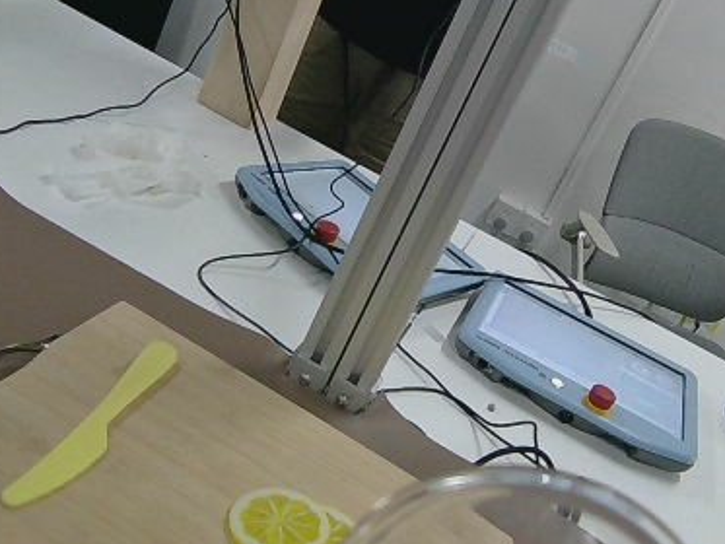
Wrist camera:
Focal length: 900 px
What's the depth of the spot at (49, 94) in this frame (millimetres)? 1188 mm
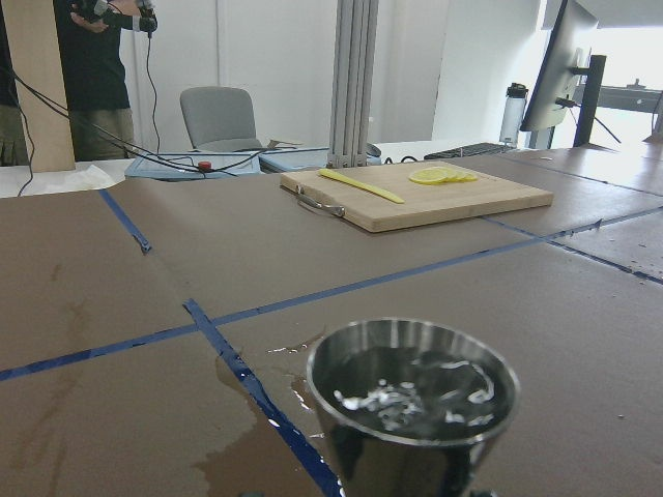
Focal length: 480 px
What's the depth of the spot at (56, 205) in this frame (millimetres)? 582 mm
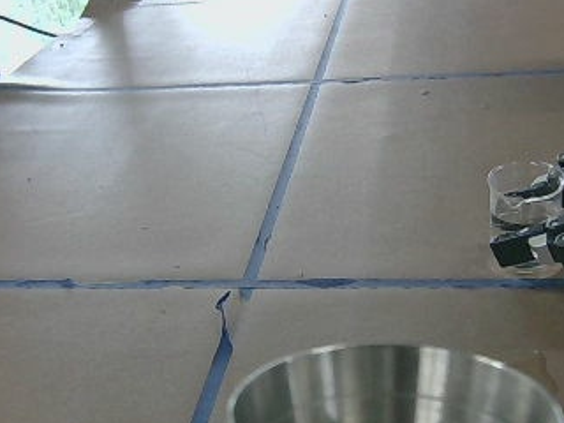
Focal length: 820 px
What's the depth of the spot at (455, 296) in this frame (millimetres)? 538 mm
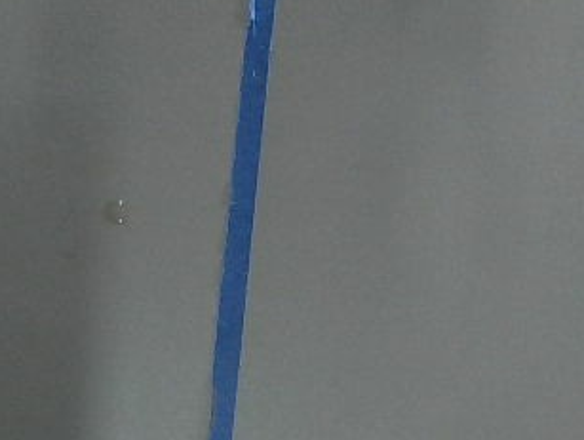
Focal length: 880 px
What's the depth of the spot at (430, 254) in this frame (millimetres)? 341 mm
